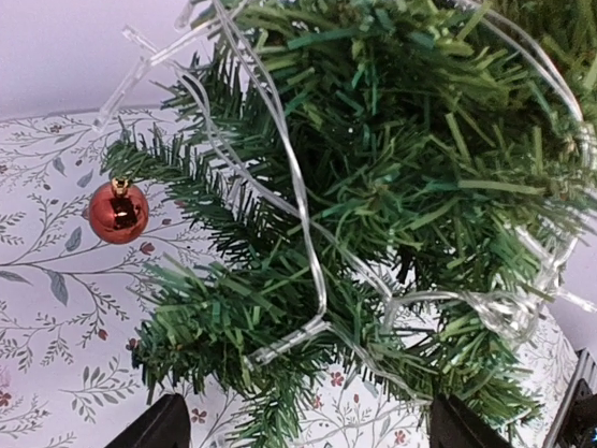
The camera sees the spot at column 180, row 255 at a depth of 36.2 cm.
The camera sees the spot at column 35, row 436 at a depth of 19.7 cm.
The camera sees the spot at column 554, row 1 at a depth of 7.4 cm.
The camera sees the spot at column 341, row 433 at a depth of 31.1 cm.
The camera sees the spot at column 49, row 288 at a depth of 27.5 cm.
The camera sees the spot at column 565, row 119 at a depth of 7.4 cm.
